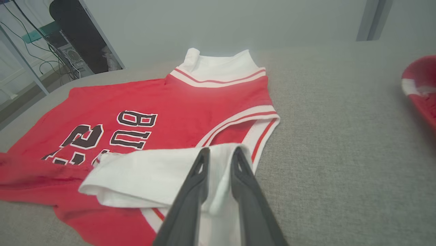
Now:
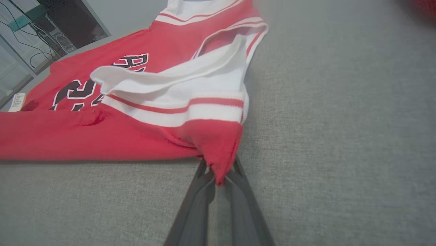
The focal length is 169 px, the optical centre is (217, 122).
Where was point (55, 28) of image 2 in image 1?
[67, 43]
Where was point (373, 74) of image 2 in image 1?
[382, 225]
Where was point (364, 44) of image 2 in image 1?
[375, 174]
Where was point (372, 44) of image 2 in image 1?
[384, 176]
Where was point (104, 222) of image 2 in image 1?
out of view
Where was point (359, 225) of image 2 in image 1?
out of view
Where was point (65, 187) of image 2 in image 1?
out of view
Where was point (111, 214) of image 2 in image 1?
out of view
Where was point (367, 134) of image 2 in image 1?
out of view
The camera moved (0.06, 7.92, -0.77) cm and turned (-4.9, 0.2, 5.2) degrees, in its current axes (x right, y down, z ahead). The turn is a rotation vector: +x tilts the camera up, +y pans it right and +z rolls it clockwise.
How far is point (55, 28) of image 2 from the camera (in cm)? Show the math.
Same point in image 1: (67, 43)
Lens distortion: too large to triangulate
Depth by eye ≈ 90.7 cm
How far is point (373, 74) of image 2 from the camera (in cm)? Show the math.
Same point in image 1: (382, 225)
Lens distortion: too large to triangulate
Depth by eye ≈ 11.3 cm
